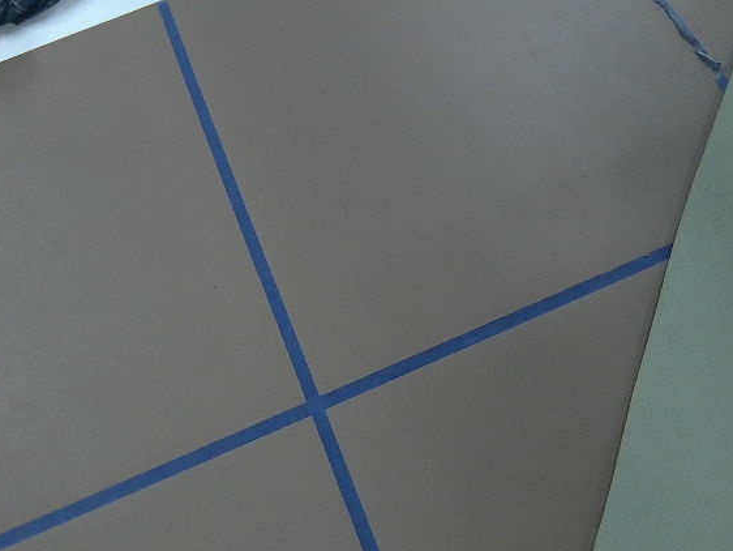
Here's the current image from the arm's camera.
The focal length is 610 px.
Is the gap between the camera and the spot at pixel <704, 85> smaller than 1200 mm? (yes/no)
Yes.
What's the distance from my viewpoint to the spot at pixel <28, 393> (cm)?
44.5
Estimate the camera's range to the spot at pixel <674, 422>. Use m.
0.412
